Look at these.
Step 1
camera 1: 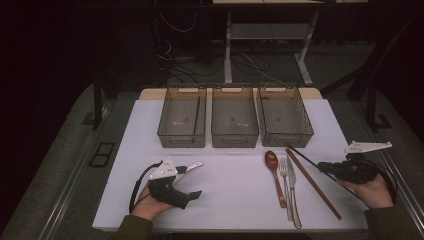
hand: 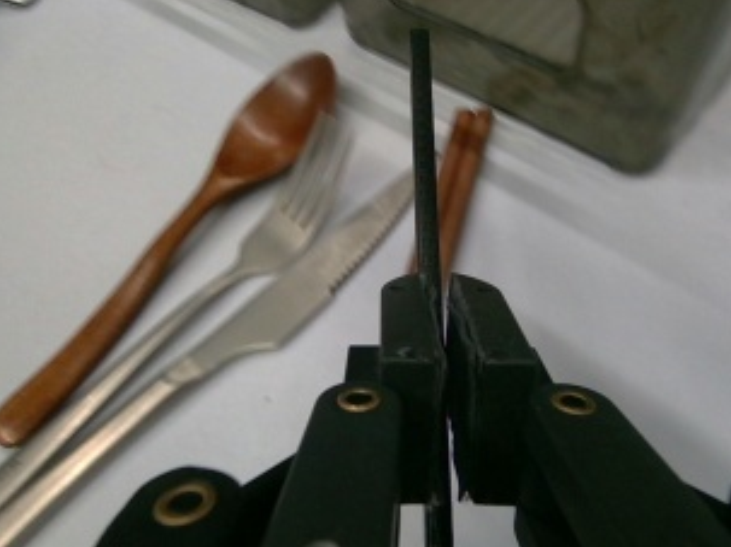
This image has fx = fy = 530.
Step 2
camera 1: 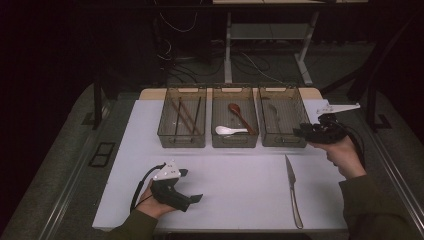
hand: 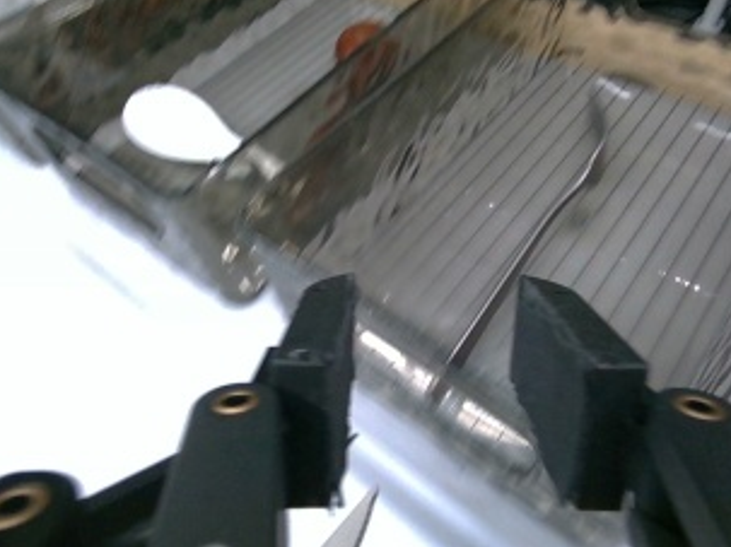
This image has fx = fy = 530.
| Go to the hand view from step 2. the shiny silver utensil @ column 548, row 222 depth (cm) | 25.0 |
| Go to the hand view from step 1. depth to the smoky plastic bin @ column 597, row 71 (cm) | 16.0 |
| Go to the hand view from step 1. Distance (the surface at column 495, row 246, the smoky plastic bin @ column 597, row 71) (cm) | 6.3 |
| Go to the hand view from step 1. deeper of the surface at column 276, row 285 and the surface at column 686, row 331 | surface at column 276, row 285 |
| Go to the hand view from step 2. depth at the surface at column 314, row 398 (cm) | 6.9 |
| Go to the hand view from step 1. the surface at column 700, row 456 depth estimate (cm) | 13.4 |
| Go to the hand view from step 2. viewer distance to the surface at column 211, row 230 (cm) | 20.3 |
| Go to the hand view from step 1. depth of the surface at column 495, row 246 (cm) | 17.8 |
